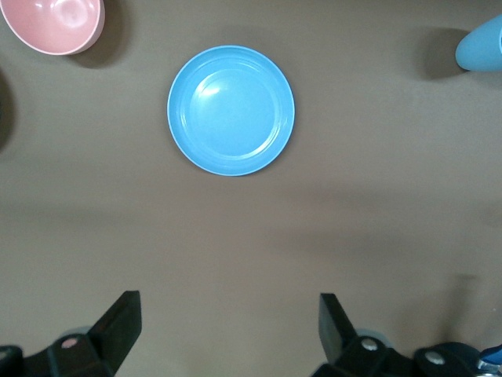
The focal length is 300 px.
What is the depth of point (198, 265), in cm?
55.6
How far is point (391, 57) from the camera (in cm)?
47.7
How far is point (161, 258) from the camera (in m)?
0.55
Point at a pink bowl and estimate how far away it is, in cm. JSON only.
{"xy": [54, 24], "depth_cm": 45.7}
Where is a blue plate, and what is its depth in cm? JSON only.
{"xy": [230, 110], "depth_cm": 48.9}
